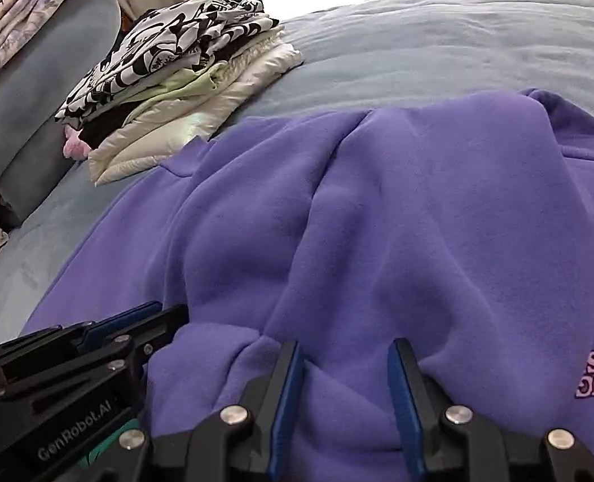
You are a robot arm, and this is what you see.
### Looking at this photo, what's the depth of the surface at 290,98? Tell me briefly.
Around 0.409m.

### How far back from the lens is the surface at 184,100? Tell me briefly.
Maybe 0.393m.

### which one closer to camera, the surface at 585,242 or the surface at 162,148? Tell me briefly.
Going with the surface at 585,242.

### Which of the surface at 231,85 and the surface at 344,278 is the camera farther from? Answer in a sentence.
I'd go with the surface at 231,85.

### The surface at 588,111 — depth? Tell me briefly.
Somewhere near 0.198m.

### Distance, the surface at 585,242 to the surface at 162,148? Tell me briefly.
Estimated: 0.444m.

